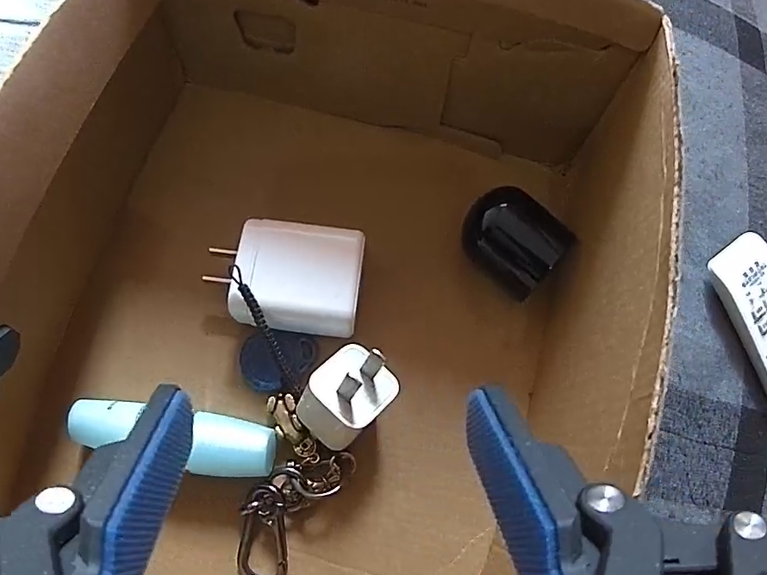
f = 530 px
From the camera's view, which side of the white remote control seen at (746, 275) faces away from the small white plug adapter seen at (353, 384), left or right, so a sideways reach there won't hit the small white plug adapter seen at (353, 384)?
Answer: right
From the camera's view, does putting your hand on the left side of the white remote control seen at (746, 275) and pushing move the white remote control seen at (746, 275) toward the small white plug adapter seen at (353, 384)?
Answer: no
